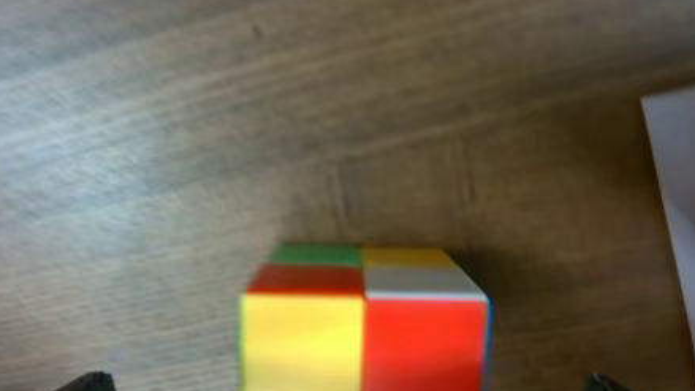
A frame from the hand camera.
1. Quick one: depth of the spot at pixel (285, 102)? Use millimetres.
It's roughly 148 millimetres from the lens.
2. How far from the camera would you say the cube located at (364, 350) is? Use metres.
The depth is 0.103 metres.
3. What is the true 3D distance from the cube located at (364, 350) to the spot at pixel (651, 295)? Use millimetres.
Looks like 100 millimetres.
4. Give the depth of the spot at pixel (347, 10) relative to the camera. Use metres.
0.146 metres or so.
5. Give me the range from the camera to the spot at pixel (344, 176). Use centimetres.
Around 15.0 centimetres.
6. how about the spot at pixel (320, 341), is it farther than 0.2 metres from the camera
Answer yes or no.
No.
